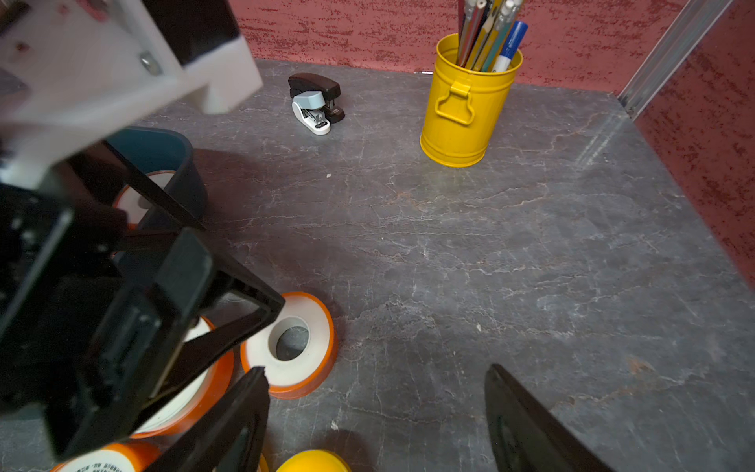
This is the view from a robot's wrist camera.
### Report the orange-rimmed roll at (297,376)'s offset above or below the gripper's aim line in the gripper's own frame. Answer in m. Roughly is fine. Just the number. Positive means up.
-0.08

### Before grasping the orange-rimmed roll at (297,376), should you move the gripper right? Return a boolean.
False

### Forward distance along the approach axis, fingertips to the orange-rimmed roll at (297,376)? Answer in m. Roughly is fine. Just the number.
0.06

